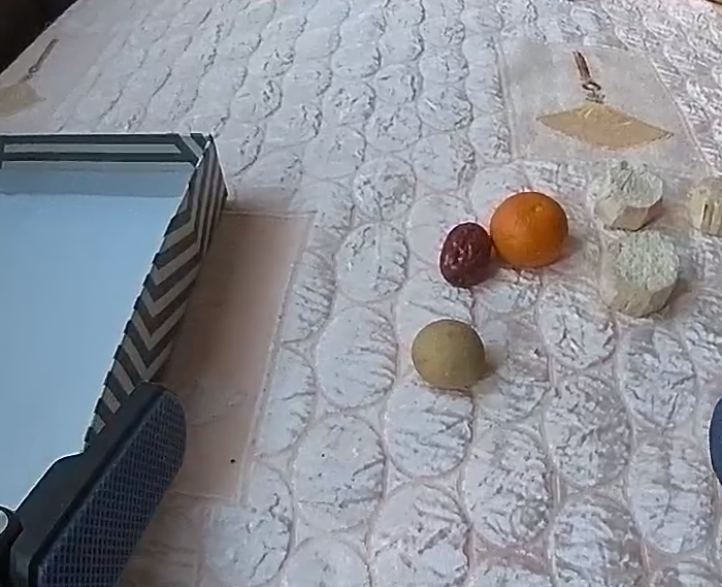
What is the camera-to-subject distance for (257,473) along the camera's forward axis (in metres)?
0.206

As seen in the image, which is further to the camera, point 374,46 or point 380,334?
point 374,46

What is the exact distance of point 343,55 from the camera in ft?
1.249

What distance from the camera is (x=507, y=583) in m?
0.175

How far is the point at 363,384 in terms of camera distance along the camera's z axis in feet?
0.748

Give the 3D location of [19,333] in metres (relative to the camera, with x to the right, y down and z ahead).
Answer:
(-0.149, 0.021, 0.248)

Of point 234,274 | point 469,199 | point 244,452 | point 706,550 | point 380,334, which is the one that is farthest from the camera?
point 469,199

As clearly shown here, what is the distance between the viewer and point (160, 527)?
195 mm

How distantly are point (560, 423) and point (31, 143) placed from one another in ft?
0.897

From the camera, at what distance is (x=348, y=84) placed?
0.358 metres

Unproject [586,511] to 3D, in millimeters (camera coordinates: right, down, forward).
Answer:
(71, 72, 189)

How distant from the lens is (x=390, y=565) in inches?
7.18

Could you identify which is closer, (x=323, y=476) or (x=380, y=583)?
(x=380, y=583)

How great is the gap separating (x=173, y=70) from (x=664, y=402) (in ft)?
1.132

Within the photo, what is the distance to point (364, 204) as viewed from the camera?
0.287m

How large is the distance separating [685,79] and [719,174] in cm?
10.0

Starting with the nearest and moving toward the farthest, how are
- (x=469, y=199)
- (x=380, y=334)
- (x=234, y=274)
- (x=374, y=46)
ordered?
(x=380, y=334), (x=234, y=274), (x=469, y=199), (x=374, y=46)

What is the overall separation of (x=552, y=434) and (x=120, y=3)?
47.7 cm

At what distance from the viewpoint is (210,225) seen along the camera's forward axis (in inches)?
10.76

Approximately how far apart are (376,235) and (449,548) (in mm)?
140

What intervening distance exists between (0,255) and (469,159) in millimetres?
240

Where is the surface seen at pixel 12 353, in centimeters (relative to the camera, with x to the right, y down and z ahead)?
(-14.8, 2.9, 24.1)
